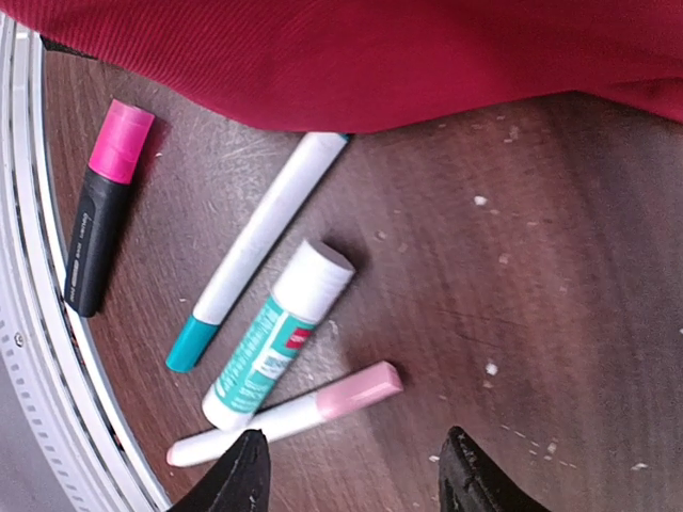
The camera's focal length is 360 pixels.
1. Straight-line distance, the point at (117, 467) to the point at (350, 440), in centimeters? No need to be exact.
16 centimeters.
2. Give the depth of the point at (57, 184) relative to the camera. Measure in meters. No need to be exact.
0.16 meters.
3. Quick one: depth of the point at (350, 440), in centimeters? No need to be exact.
13 centimeters.
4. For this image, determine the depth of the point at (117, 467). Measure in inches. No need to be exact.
7 inches.
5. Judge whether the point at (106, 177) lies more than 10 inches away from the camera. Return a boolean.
False
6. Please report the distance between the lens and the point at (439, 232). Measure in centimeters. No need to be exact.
12 centimeters.
